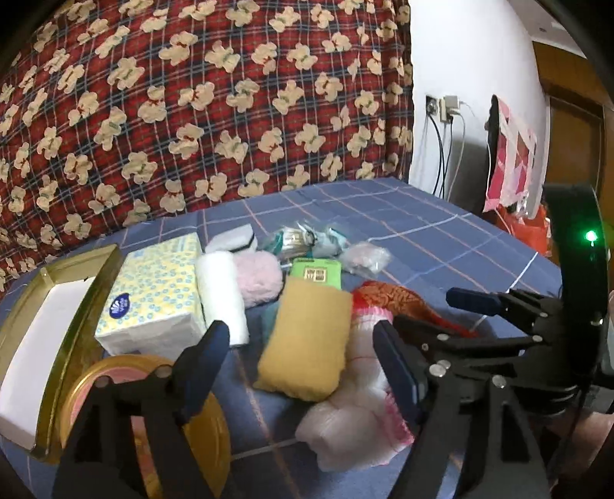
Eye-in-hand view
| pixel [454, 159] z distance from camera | 70.1 cm |
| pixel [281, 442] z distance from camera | 11.3 cm |
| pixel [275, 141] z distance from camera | 47.7 cm |
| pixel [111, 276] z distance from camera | 21.5 cm |
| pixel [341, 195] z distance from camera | 49.8 cm |
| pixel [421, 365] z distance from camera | 7.2 cm |
